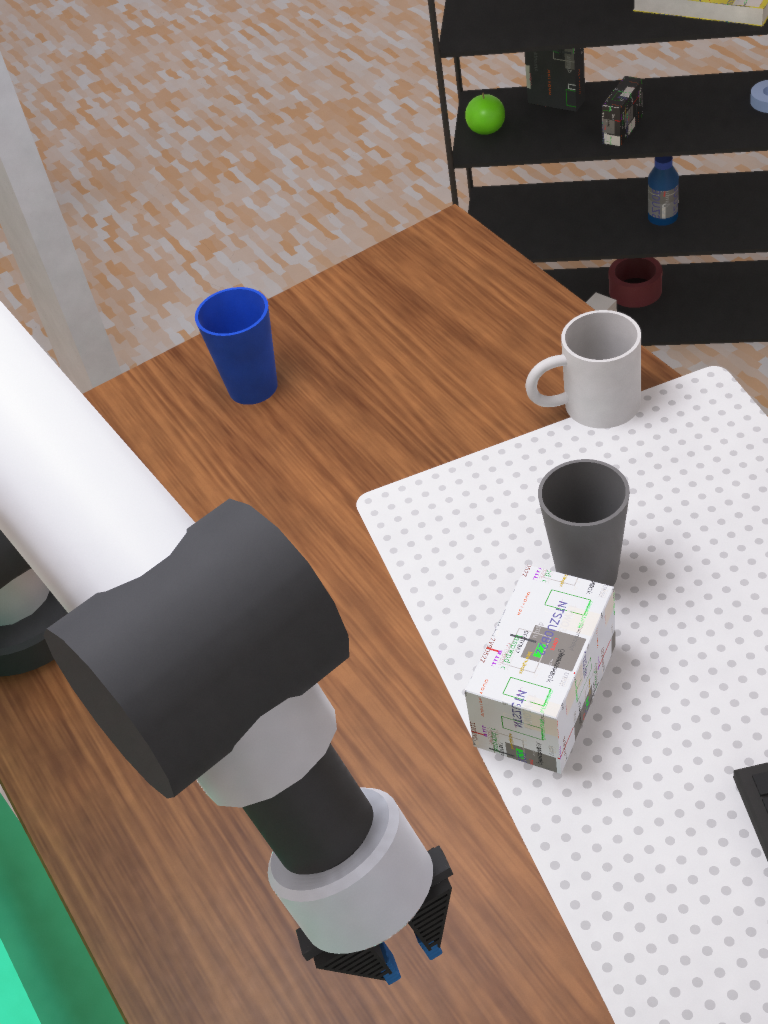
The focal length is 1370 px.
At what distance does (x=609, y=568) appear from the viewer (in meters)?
1.060

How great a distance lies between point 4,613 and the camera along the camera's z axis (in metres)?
1.093

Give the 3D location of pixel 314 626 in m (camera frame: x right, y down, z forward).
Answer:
(-0.032, 0.053, 0.629)

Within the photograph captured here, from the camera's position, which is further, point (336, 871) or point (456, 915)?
point (456, 915)

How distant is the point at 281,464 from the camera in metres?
1.233

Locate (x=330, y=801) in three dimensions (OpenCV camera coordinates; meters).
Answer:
(-0.026, 0.142, 0.673)

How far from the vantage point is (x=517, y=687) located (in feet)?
3.114

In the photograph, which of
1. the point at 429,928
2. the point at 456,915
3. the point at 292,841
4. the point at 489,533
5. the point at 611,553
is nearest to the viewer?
the point at 292,841

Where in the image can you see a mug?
[591, 380]

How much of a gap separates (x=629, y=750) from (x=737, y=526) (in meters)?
0.231

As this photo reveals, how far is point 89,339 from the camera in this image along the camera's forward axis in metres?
2.117

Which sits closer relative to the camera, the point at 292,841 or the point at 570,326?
the point at 292,841

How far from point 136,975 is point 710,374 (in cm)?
70.6

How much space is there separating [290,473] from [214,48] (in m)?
2.510

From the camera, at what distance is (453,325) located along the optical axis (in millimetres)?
1328

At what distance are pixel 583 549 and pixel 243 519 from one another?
44.9 centimetres

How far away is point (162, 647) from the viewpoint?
0.600 meters

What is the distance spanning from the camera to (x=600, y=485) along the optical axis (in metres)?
1.059
